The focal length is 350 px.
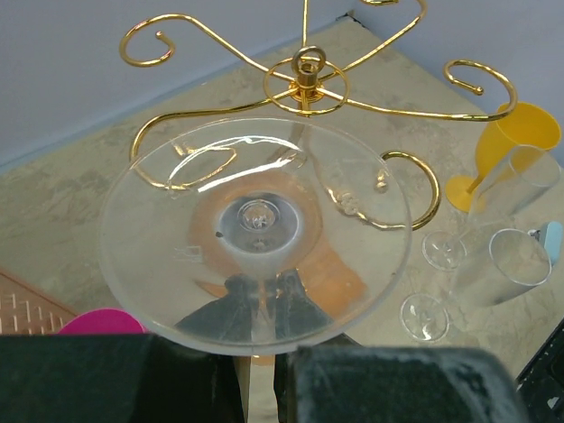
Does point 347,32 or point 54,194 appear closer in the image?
point 54,194

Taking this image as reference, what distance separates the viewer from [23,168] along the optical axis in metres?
0.570

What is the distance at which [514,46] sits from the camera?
62.7 cm

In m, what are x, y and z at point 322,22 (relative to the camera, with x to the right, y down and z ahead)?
(0.097, -0.450, 0.831)

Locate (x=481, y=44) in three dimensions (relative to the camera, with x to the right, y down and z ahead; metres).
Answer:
(0.388, -0.324, 0.670)

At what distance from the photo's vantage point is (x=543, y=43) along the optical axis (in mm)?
592

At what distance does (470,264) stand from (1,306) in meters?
0.411

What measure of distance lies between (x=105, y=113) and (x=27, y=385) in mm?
702

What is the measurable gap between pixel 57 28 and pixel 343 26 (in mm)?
588

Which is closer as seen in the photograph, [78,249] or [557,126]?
[557,126]

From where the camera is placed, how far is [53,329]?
13.86 inches

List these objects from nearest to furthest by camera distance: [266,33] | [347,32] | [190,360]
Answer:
[190,360], [266,33], [347,32]

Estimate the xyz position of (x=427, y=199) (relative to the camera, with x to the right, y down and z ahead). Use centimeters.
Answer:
(24.0, -1.9, 57.5)

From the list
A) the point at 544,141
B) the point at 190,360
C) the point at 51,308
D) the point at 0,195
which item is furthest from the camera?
the point at 0,195

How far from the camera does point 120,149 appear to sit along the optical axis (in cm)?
59.9

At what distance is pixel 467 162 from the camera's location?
62.0 centimetres

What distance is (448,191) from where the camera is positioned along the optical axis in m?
0.583

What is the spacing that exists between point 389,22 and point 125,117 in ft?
2.022

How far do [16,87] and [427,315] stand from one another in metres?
0.680

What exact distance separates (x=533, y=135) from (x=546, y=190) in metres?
0.167

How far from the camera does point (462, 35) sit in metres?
0.689

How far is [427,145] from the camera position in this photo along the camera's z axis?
25.03 inches

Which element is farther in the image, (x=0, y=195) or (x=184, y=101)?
(x=184, y=101)
